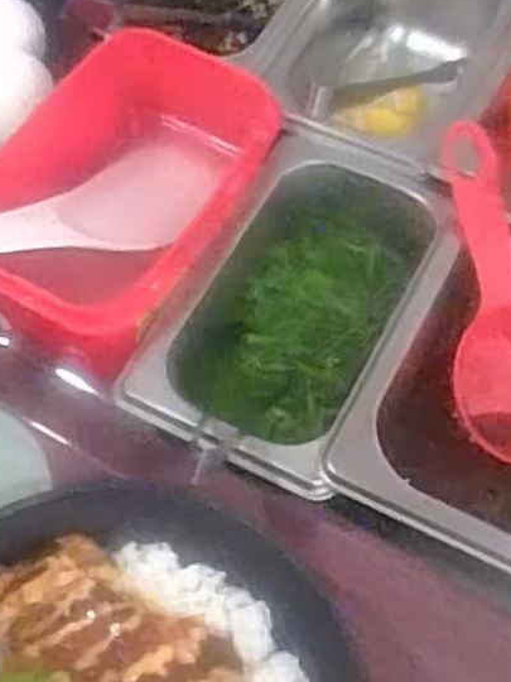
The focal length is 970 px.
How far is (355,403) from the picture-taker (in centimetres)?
41.0

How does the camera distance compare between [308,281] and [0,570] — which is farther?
[308,281]

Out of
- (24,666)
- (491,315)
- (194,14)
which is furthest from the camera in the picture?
(194,14)

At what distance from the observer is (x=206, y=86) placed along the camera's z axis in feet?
1.55

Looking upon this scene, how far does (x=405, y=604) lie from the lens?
427 mm

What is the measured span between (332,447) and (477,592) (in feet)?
0.33

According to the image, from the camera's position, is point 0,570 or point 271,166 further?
point 271,166

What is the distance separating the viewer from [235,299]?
467 millimetres

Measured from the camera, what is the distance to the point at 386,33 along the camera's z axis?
60.2 centimetres

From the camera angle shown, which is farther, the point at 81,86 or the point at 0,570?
the point at 81,86

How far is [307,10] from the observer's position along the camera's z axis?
529mm

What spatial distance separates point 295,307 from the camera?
0.47 meters

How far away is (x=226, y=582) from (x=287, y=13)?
0.31m

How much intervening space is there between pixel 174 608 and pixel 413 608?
0.396 feet

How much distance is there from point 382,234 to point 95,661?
250mm

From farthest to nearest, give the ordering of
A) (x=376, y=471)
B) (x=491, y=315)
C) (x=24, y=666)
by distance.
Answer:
(x=491, y=315), (x=376, y=471), (x=24, y=666)

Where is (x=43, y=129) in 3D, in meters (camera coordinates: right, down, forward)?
(-0.098, -0.097, 0.457)

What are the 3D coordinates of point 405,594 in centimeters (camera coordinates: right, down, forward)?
(6.8, 11.4, 42.8)

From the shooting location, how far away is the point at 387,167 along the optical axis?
0.48 metres

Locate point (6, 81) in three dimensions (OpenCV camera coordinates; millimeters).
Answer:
(-130, -134, 518)

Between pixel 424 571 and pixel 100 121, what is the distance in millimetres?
257

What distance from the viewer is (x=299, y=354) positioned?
460mm

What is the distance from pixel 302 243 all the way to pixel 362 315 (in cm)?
4.6
